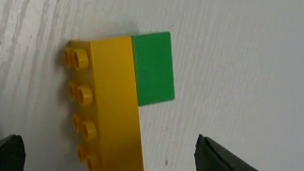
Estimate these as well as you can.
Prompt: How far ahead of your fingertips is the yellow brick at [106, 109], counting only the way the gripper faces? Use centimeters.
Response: 1.6 centimeters.

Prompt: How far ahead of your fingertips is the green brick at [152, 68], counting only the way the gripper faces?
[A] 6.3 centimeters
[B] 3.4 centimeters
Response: [B] 3.4 centimeters

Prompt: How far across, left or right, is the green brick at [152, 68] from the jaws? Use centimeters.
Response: 1.9 centimeters to the right.

